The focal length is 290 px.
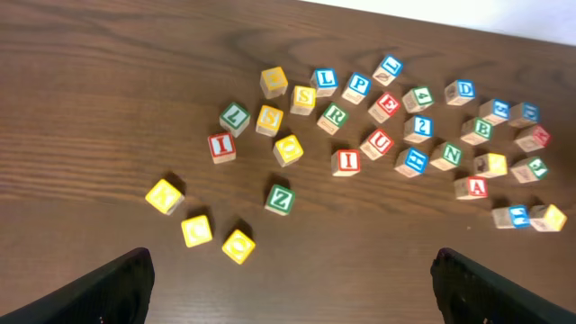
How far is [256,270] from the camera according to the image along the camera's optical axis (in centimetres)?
37.3

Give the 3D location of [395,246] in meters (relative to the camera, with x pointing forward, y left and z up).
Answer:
(0.416, -0.150, -0.120)

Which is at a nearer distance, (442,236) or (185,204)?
(185,204)

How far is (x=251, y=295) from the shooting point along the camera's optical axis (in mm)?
365

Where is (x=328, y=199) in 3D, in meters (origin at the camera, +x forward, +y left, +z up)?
(0.414, -0.055, -0.053)

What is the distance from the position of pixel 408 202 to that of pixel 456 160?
95mm

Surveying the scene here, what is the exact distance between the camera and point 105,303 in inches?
2.96

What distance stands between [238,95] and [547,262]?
0.543 m

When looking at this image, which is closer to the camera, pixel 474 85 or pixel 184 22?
pixel 184 22

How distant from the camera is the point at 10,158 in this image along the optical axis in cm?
35.3

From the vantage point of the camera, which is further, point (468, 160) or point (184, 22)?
point (468, 160)

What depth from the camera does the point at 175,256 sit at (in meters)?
0.360

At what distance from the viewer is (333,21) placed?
1.622ft

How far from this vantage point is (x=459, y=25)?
54.5 cm

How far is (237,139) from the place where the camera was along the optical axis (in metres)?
0.412

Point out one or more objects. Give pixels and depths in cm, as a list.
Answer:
- yellow wooden cube [490, 166]: 44.3 cm

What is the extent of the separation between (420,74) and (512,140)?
0.647 ft

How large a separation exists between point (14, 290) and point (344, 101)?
1.563 feet
